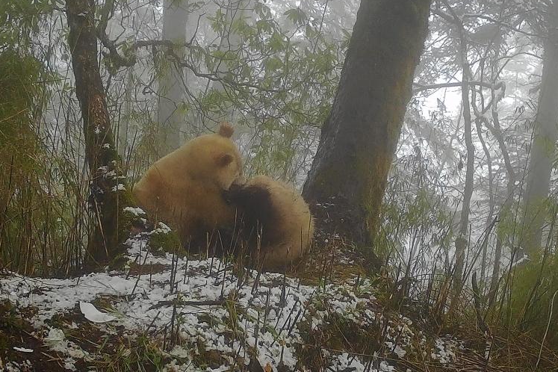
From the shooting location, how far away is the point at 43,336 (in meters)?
1.80

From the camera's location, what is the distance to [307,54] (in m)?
4.94

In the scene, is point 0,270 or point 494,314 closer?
point 0,270

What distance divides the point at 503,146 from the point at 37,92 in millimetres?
8103

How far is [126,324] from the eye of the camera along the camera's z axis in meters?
1.98

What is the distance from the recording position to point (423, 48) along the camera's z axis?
13.2ft

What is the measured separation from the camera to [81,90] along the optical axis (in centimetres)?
293

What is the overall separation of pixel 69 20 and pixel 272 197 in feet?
5.22

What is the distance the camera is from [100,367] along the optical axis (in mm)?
1712

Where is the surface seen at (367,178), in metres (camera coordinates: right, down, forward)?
(0.64, -0.06, 3.64)

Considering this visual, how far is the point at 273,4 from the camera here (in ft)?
64.2

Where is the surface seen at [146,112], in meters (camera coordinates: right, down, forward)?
(-1.08, -0.60, 4.13)

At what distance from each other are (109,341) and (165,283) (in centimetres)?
53

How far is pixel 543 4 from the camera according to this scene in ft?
35.8

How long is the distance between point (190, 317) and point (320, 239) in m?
1.41

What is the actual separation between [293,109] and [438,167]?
9.97 m

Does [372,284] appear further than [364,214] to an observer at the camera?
No

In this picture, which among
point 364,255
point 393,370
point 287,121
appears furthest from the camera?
point 287,121

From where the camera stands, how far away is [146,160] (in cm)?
386

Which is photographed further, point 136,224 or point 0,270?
point 136,224

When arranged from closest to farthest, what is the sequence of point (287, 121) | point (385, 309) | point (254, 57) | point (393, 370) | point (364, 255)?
point (393, 370)
point (385, 309)
point (364, 255)
point (287, 121)
point (254, 57)

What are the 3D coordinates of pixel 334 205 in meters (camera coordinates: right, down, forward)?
(0.39, 0.13, 3.53)

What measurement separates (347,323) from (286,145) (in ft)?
8.97
